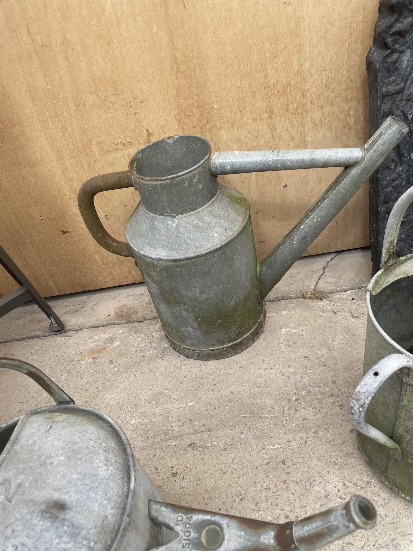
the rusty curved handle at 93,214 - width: 103 mm
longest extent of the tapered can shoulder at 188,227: 202 mm
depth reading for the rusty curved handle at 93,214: 920 mm
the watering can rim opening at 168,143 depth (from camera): 877 mm
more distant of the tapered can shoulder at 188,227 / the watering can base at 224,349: the watering can base
